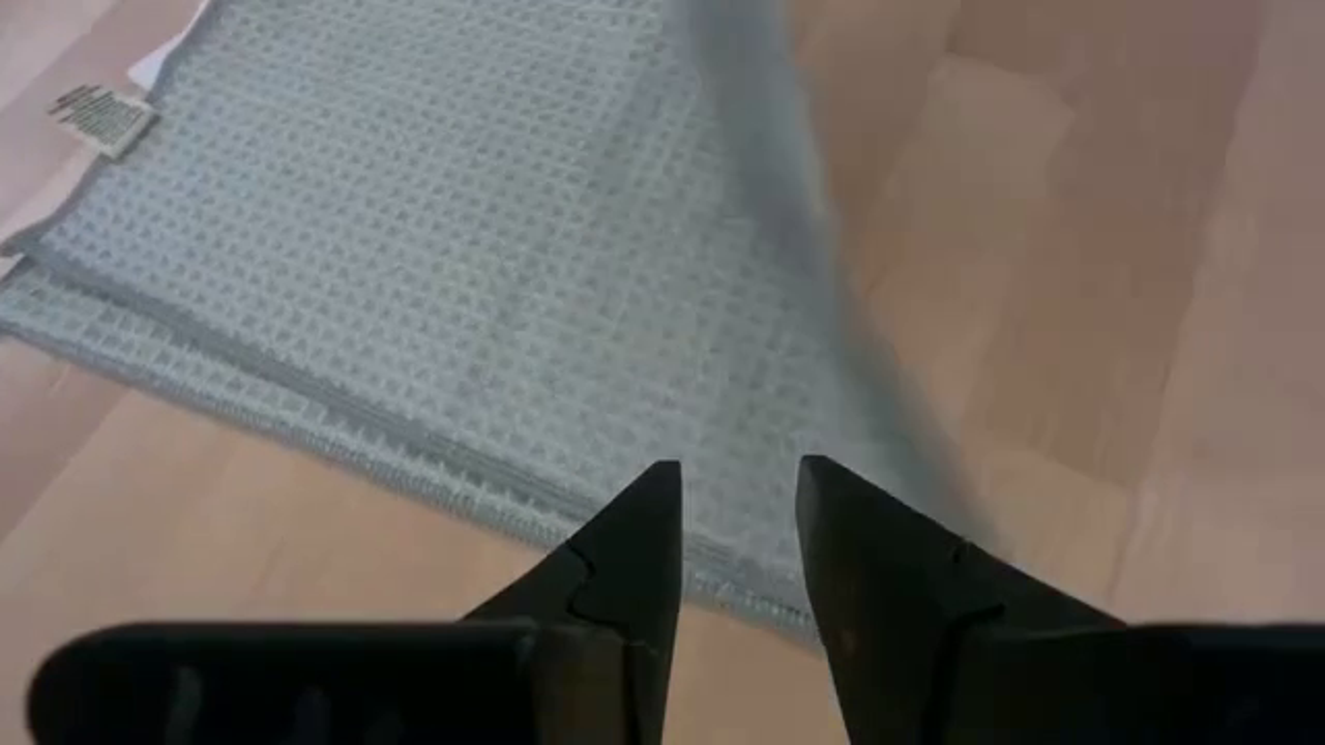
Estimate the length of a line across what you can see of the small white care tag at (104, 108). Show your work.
Actual span: about 2.4 cm
Opposite edges: (83, 138), (117, 91)
Span in pixels = sqrt((117 - 83)^2 + (138 - 91)^2) = 58 px
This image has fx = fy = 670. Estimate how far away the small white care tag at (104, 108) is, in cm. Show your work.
Depth = focal length * actual span / span in pixels = 670 * 2.4 / 58 = 27.7 cm
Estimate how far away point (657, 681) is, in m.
0.088
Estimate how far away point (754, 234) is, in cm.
21.9
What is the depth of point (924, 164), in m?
0.225
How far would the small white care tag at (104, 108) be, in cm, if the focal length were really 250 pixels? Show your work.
Depth = focal length * actual span / span in pixels = 250 * 2.4 / 58 = 10.3 cm
